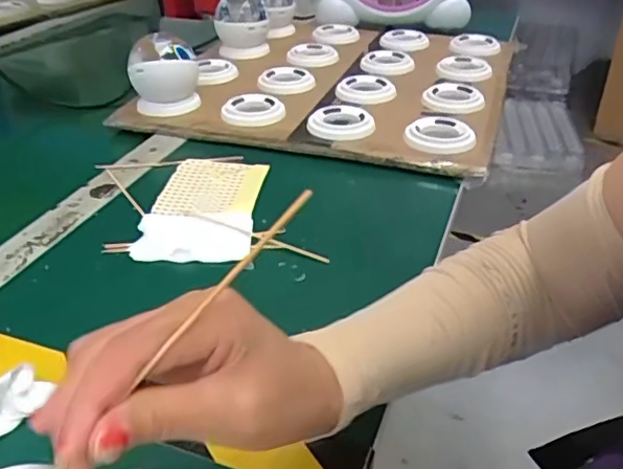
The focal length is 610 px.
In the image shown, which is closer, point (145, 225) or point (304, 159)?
point (145, 225)

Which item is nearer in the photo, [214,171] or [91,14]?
[214,171]

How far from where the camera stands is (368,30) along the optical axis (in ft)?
3.384

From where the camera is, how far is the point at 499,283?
0.355 metres

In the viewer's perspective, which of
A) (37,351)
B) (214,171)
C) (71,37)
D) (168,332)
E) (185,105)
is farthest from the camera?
(71,37)

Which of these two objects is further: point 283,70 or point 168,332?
point 283,70

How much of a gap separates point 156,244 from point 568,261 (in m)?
0.310

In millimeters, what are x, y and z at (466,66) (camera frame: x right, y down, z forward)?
(214, -232, 845)

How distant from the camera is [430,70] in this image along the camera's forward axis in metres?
0.847

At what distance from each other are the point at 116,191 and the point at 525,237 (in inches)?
15.17

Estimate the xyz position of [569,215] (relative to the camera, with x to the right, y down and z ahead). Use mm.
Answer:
(152, -11, 361)

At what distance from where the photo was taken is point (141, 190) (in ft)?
1.943

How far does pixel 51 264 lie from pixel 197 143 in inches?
9.61

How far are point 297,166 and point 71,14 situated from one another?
2.938 feet

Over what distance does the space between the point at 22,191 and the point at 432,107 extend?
2.049ft

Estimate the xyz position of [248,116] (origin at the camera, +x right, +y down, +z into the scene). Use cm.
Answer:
(-7.1, -13.3, 69.2)

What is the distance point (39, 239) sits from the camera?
517 mm

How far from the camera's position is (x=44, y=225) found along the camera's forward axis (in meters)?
0.533

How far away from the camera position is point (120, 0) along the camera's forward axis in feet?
4.591

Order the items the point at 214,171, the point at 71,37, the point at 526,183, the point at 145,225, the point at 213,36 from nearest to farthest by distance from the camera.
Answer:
the point at 145,225, the point at 214,171, the point at 213,36, the point at 71,37, the point at 526,183

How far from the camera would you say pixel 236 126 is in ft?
2.234

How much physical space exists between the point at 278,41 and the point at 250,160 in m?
0.401

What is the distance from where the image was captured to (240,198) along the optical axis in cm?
57.5
